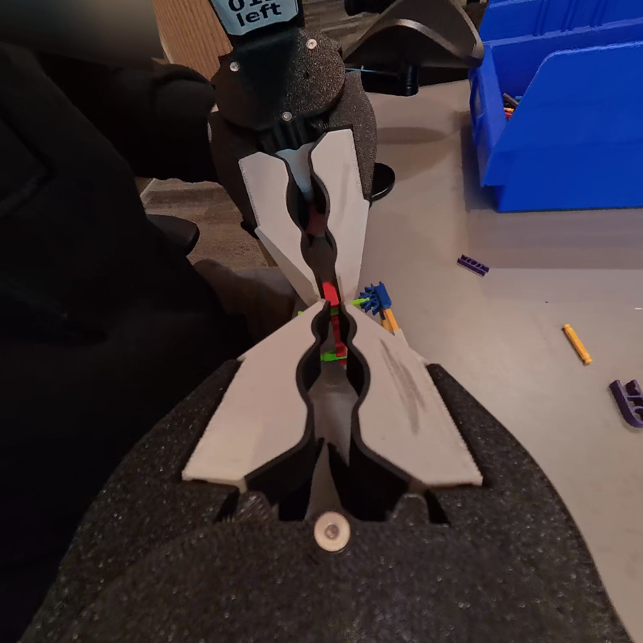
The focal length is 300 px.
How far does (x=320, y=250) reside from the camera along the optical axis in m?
0.265

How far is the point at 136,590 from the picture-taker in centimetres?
4.4

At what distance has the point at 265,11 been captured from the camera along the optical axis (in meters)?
0.163

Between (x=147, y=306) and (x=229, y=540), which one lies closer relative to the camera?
(x=229, y=540)

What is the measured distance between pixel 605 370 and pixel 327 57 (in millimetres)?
228

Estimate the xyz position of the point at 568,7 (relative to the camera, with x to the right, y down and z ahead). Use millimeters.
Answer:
(221, -277, 277)

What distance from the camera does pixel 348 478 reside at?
0.513 ft

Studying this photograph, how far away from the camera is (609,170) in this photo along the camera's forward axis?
20.0 cm

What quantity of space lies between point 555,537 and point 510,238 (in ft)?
0.753

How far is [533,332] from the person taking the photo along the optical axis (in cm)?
18.2

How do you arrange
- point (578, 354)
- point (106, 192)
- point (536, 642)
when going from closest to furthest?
point (536, 642)
point (578, 354)
point (106, 192)

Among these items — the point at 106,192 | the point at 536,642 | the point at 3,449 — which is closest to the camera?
the point at 536,642

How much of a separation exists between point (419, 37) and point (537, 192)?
0.148 m

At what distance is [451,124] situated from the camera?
0.340 m

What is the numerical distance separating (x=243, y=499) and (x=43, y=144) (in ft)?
0.755

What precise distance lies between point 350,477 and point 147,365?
144 mm

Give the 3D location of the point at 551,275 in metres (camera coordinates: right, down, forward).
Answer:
(0.158, -0.030, 0.202)

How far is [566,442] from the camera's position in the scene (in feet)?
0.473

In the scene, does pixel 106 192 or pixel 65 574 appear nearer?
pixel 65 574

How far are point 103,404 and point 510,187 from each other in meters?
0.302

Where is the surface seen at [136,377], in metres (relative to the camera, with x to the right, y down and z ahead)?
(-0.113, 0.036, 0.192)

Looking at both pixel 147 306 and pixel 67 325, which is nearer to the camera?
pixel 67 325

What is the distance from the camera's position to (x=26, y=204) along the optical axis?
16.9 cm
